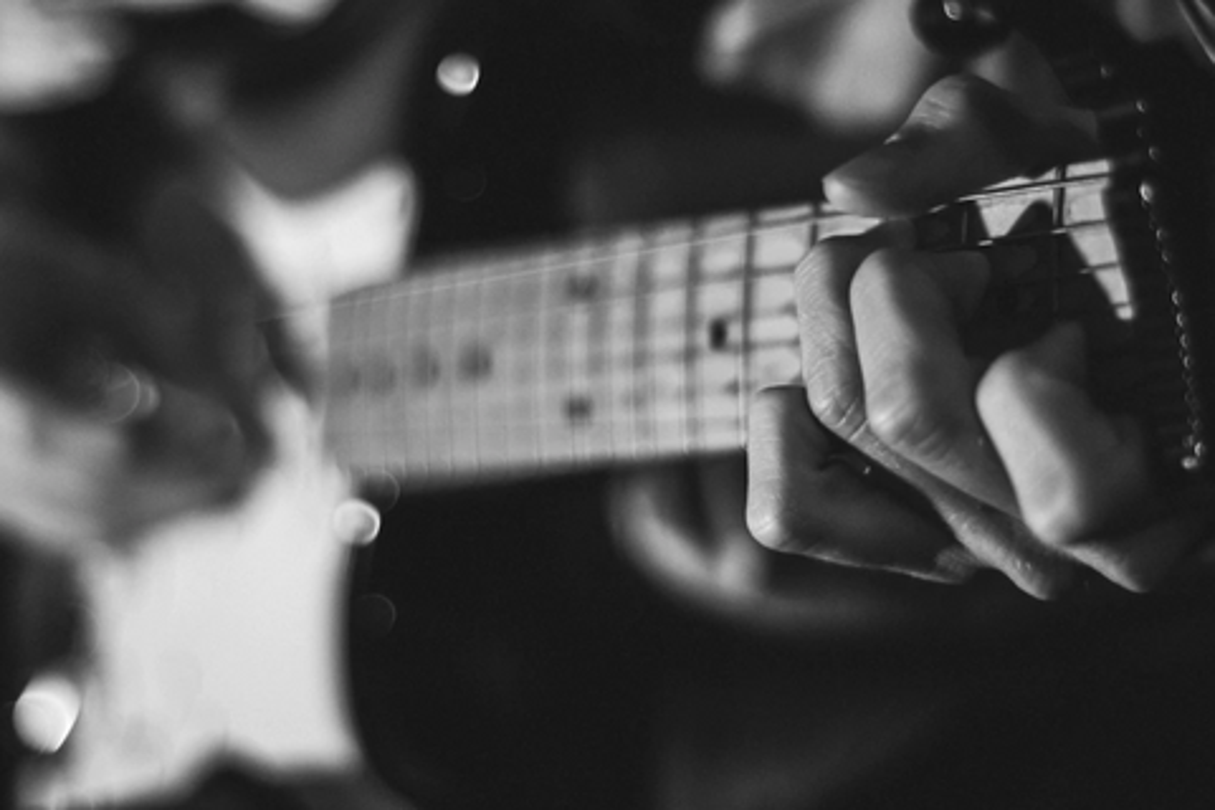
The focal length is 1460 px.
will need to grip the guitar neck, how wide is it
Measure in m. Roughly is fine.
0.05 m

Find the depth of the guitar neck. Measure in m. Roughly is fine.
0.33 m

